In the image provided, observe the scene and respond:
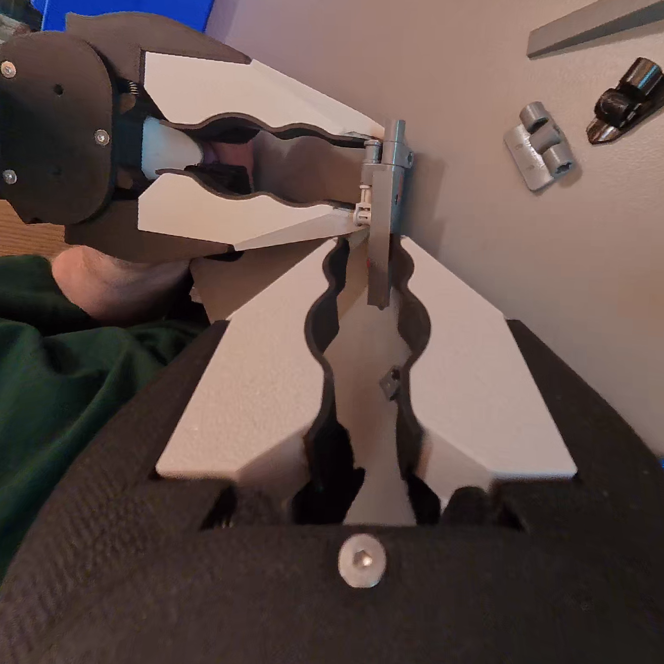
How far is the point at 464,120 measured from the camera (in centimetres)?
13.9

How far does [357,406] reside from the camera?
182 mm

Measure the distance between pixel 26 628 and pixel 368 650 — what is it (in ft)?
0.129

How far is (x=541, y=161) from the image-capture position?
0.116 meters

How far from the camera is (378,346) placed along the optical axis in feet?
0.569

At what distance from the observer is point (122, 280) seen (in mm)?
295

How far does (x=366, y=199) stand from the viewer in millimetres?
148

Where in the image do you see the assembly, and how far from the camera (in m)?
(391, 169), 0.139 m

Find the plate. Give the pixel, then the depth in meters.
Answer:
(380, 277), 0.149 meters

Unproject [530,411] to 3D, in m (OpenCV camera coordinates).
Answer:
(0.036, 0.014, 0.073)

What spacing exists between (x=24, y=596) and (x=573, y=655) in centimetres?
6.3

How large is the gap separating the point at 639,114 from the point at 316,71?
168 mm

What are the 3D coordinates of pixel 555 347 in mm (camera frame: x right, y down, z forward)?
(67, 4, 117)

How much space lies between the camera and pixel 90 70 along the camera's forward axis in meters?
0.150

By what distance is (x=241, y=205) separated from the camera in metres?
0.161
